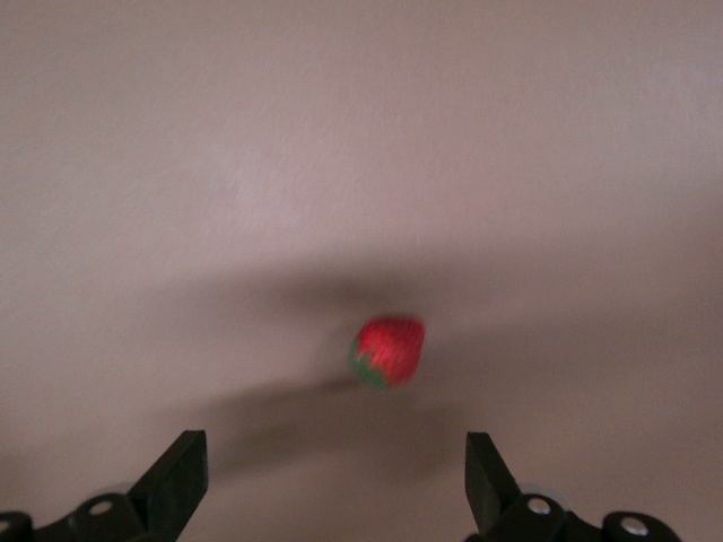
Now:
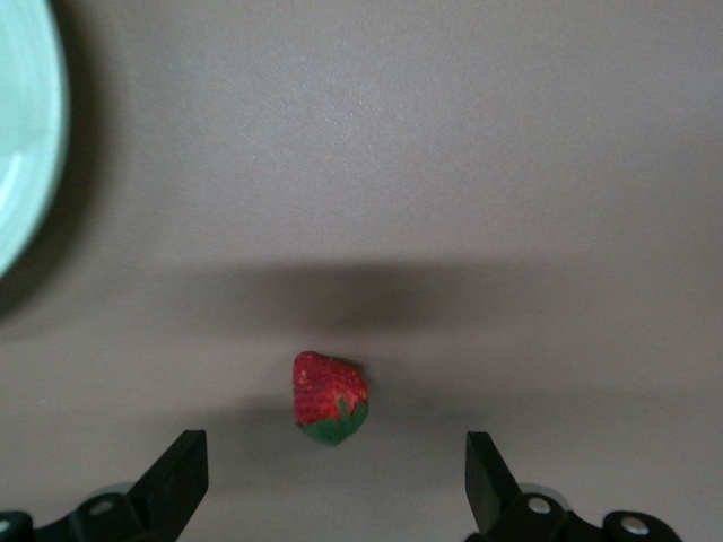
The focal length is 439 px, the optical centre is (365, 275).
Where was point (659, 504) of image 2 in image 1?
out of view
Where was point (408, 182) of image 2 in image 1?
[235, 519]
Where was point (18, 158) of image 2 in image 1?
out of view
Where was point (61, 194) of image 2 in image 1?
out of view
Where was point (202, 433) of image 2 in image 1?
on the gripper
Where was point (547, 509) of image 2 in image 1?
on the gripper
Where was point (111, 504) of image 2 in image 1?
on the gripper
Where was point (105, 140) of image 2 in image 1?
out of view
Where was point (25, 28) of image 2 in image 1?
out of view
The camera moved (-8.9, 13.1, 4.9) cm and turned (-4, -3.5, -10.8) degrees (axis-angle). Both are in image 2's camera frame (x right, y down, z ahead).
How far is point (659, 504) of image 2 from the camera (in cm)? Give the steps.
Same point in image 1: out of view, so can't triangulate
Estimated depth ≈ 20.7 cm
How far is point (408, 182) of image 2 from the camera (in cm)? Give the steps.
Same point in image 1: (235, 519)
Lens distortion: small
Corrected for the turn = (235, 519) rotated by (4, 3.5, 10.8) degrees = (229, 452)
Disparity in y = 452 - 182 = 270 px
Pixels from centre = 452 - 275 = 177 px
Depth = (focal length * move down - pixels from centre * move ahead) / disparity = (439 * 13.1 - 177 * 4.9) / 270 = (5750.9 - 867.3) / 270 = 4883.6 / 270 = 18.1 cm
